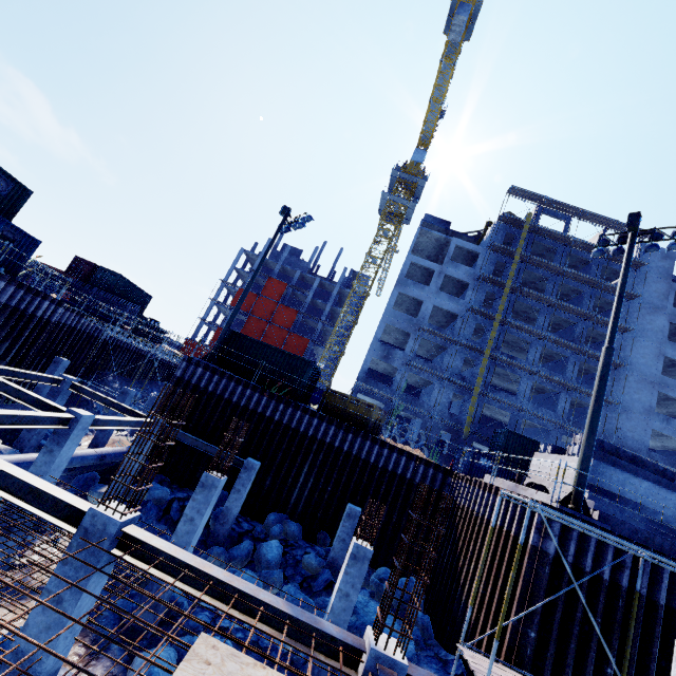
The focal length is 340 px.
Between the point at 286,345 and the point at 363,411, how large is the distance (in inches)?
1615

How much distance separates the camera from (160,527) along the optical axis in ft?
46.7

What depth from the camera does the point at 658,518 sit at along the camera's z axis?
12.6 meters

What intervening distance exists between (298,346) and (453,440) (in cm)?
3211

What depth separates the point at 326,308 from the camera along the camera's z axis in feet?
204

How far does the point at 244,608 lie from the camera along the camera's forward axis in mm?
5465

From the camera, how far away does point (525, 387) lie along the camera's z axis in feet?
113

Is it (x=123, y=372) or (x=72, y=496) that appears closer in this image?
(x=72, y=496)

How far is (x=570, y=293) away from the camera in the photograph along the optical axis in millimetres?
39250

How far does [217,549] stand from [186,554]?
30.1ft

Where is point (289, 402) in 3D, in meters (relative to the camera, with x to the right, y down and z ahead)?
(-2.62, 3.54, 18.41)

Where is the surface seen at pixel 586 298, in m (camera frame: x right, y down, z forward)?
(27.18, -4.33, 36.94)

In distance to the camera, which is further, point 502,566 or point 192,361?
point 192,361

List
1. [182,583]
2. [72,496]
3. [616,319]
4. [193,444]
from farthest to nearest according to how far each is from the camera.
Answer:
1. [193,444]
2. [616,319]
3. [72,496]
4. [182,583]

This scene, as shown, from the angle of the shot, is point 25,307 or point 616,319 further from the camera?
point 25,307

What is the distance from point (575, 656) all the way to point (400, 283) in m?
31.9

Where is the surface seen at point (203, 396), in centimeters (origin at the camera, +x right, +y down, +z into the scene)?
(-736, 321, 1848)

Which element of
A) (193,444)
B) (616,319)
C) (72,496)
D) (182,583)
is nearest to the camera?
(182,583)

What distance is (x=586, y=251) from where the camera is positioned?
38.2m

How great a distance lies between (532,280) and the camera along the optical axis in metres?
39.9

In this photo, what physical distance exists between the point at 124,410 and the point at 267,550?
9267 millimetres

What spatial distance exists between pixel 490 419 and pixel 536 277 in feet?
58.1

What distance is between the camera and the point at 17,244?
18.5 m
